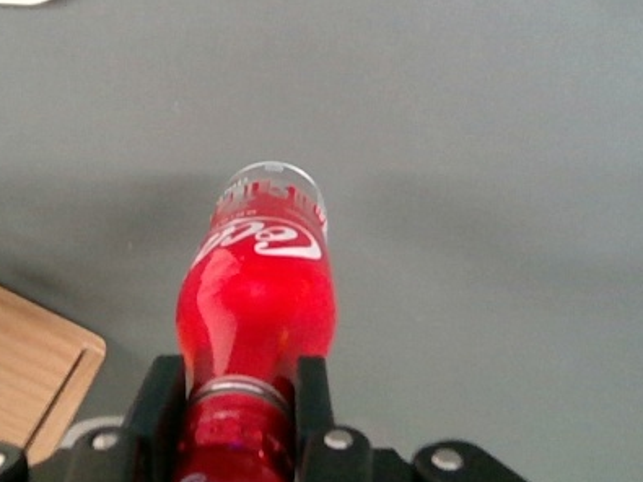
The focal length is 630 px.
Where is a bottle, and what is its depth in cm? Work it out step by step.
Pixel: (256, 297)
Edges: (182, 349), (326, 353)
Span in the image = √((326 − 182)² + (353 − 349)²) = 144 px
Real span ≈ 4.3 cm
Depth = focal length × real span / span in the image = 630 × 4.3 / 144 = 18.8 cm
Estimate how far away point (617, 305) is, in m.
0.48
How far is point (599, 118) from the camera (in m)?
0.44
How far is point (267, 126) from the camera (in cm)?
44.4
